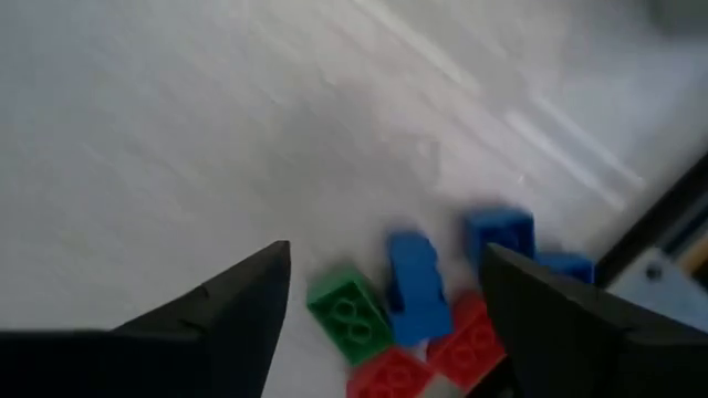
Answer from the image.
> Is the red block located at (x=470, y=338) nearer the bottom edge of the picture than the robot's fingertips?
Yes.
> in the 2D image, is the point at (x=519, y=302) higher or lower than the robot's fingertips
In the 2D image, the point at (x=519, y=302) appears lower than the robot's fingertips.
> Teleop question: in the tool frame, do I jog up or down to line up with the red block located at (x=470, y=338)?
You'd move down.
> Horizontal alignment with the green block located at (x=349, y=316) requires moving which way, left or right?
For the green block located at (x=349, y=316), it's left.
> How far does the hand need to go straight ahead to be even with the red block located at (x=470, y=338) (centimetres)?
Roughly 7.5 cm ahead of the tips.
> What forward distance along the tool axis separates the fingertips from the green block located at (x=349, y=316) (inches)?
Close to 2.9 in.
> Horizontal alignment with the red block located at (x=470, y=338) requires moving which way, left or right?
It's right for the red block located at (x=470, y=338).
